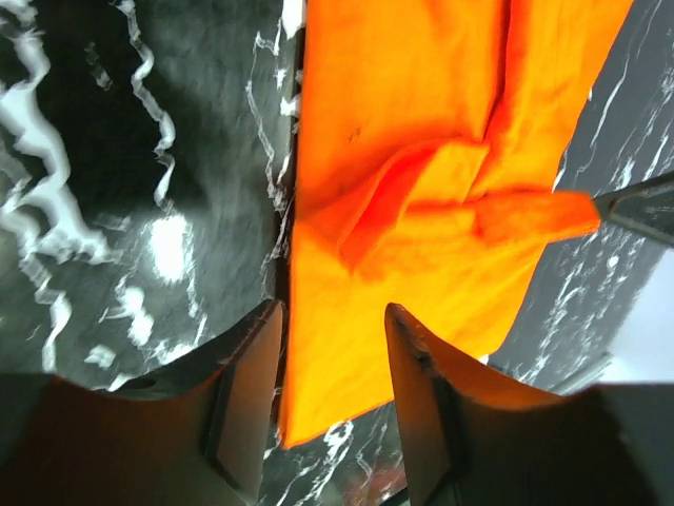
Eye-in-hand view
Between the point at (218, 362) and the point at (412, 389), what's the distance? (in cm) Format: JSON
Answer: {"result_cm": 4.5}
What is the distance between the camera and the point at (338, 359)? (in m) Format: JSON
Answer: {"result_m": 0.244}
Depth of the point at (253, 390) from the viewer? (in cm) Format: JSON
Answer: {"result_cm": 9.7}
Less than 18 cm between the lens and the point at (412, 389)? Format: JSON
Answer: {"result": true}
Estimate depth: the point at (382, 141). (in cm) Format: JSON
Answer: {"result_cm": 19.0}
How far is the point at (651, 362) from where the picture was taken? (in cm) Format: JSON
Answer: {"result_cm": 69.6}
